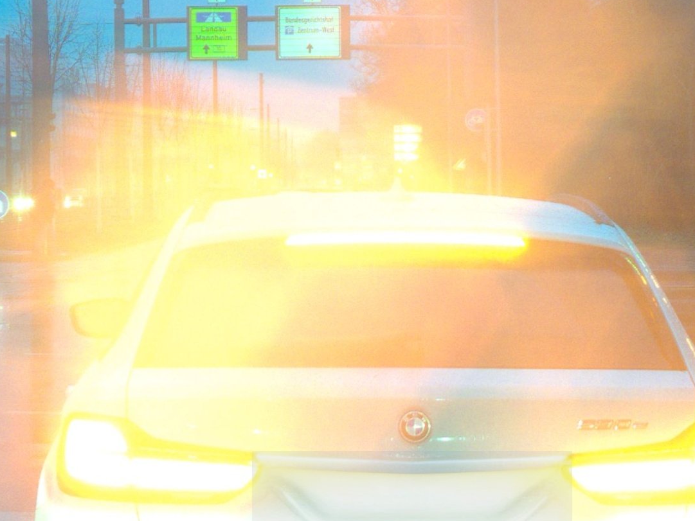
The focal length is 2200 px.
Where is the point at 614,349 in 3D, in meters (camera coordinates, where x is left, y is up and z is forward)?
(-0.59, -0.20, 4.89)

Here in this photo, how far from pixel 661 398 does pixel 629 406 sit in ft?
0.25

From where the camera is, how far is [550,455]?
4.87 meters

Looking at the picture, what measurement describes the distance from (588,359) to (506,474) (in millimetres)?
313

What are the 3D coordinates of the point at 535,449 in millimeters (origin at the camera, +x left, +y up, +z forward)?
(-416, -414, 4873)

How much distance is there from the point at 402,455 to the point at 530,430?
0.29 m

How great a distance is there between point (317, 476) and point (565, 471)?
546 millimetres

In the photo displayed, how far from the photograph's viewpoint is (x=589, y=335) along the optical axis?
489 centimetres

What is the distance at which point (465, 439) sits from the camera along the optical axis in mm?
4889

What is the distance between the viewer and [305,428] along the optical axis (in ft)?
16.0

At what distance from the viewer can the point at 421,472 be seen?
16.0ft

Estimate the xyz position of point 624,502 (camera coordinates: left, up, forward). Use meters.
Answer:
(-0.62, -0.54, 4.94)

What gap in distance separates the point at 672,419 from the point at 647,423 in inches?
2.3

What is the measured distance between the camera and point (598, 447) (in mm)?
4887

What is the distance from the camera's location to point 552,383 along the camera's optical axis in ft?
16.0

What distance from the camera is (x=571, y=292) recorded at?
4865 mm

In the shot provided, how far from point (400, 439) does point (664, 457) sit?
59 centimetres

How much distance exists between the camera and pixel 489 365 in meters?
4.90
